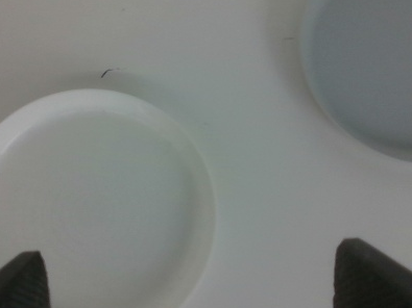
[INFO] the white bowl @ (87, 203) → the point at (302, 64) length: 20 centimeters
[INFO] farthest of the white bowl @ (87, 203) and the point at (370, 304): the white bowl @ (87, 203)
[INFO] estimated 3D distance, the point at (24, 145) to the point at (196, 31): 17 centimeters
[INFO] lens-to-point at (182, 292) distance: 34 centimeters
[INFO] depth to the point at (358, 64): 40 centimeters
